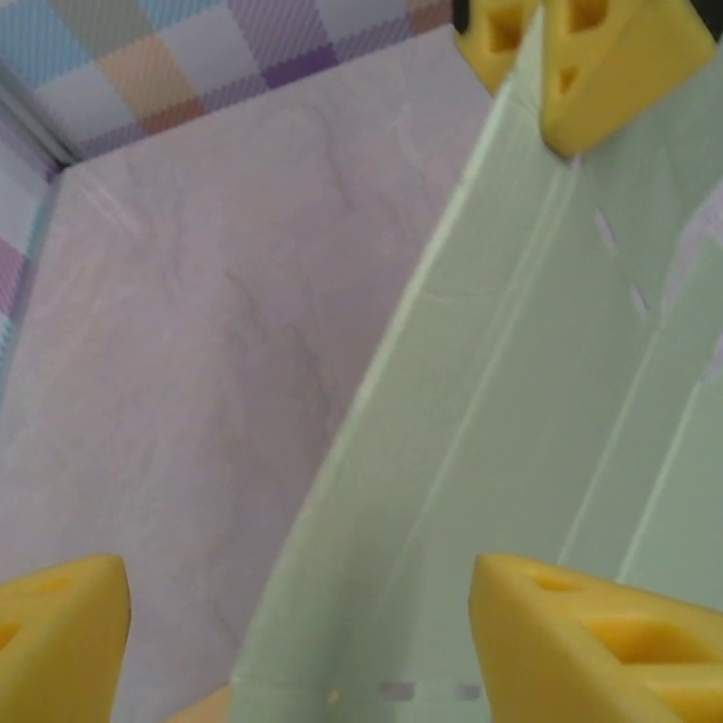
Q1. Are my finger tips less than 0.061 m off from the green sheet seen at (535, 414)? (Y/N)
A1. N

